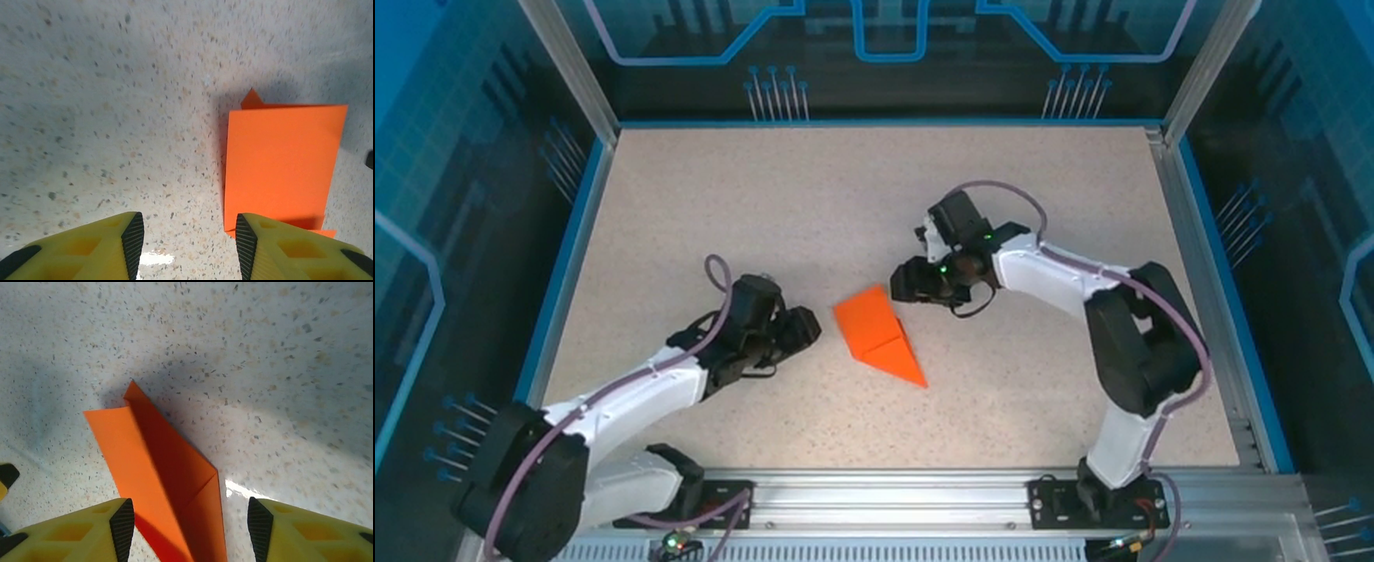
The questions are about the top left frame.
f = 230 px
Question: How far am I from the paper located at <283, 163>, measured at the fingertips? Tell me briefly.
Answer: 10.6 cm away.

